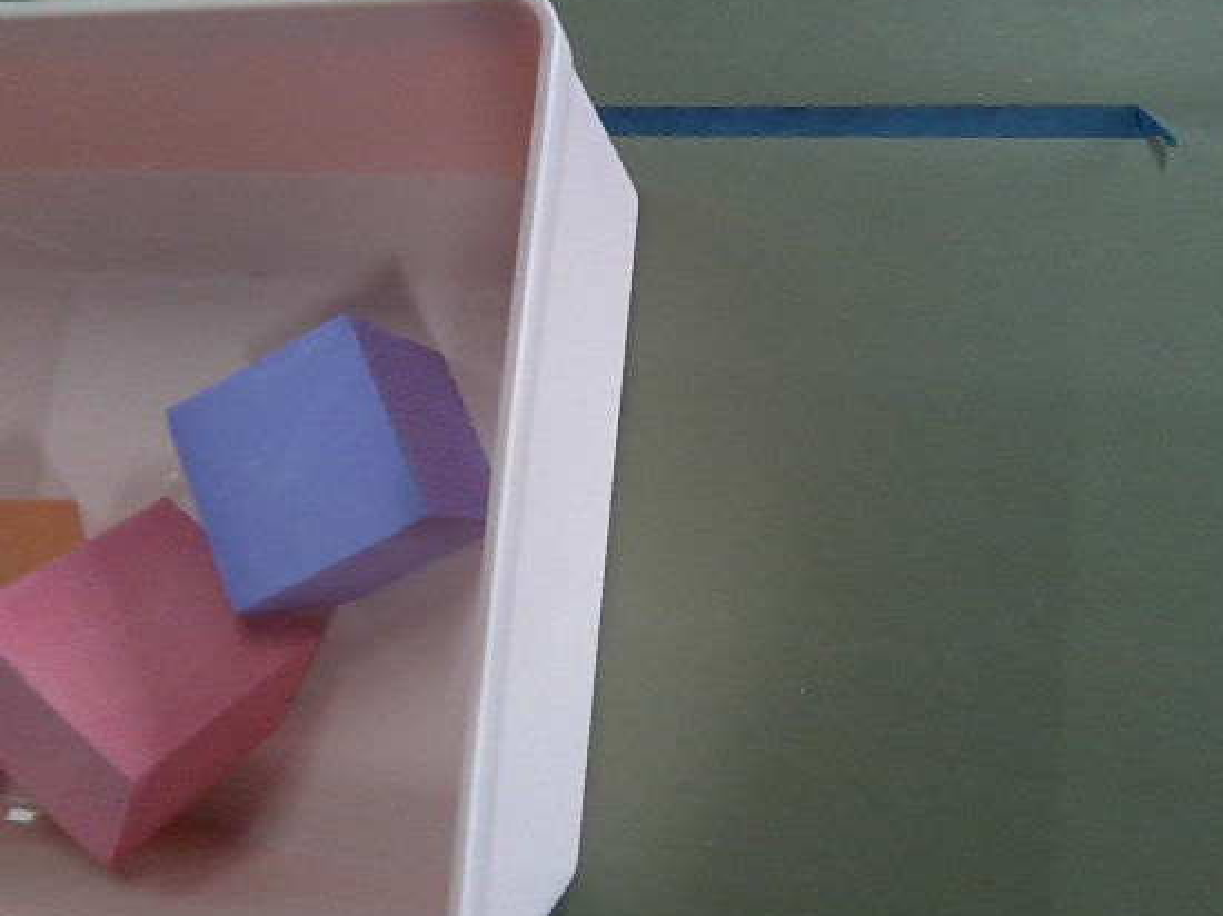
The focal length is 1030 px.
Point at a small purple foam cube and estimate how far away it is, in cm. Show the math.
Pixel: (334, 456)
Edges: (203, 519), (464, 407)
Size in the image = √((464 − 203)² + (519 − 407)²) = 284 px
True size ≈ 8.2 cm
Distance = focal length × true size / size in the image = 1030 × 8.2 / 284 = 29.7 cm
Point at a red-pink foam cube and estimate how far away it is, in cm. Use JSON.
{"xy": [141, 688], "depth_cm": 26.9}
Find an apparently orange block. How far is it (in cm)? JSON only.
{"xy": [41, 532], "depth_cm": 34.5}
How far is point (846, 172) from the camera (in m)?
0.324
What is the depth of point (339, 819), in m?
0.327
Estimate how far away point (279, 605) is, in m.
0.285
